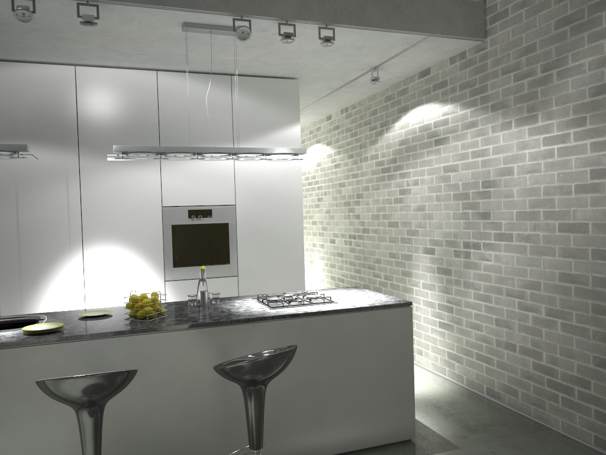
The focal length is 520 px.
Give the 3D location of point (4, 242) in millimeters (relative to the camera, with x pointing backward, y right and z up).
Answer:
(-4471, -2543, -129)

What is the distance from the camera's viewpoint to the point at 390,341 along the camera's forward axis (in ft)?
11.8

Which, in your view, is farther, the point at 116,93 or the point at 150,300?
the point at 116,93

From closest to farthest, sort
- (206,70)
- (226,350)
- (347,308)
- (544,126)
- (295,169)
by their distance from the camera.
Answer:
(226,350)
(347,308)
(544,126)
(206,70)
(295,169)

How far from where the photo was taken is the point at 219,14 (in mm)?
3603

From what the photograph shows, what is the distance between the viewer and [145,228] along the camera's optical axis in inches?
191

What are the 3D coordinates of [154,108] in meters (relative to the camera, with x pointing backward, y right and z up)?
(-4.87, -1.38, 1.10)

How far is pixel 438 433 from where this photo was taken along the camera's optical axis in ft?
12.5

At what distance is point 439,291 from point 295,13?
2.87 metres

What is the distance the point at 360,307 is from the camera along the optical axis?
352cm

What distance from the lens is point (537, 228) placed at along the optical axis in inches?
153

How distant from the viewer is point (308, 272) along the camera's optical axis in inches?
335

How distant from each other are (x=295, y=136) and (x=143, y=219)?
1.71 metres

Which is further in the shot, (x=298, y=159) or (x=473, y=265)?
(x=473, y=265)

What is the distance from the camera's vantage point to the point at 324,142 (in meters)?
7.64

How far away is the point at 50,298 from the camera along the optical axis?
460 cm

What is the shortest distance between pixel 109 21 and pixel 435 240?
339 centimetres

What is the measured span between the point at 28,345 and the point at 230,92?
10.1 ft

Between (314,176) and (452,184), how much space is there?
3487 mm

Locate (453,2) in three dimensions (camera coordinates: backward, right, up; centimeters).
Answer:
(-420, 121, 180)

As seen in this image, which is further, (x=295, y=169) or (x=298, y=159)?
(x=295, y=169)

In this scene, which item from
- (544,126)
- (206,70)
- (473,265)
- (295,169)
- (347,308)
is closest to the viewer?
(347,308)

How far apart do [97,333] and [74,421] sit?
50 cm
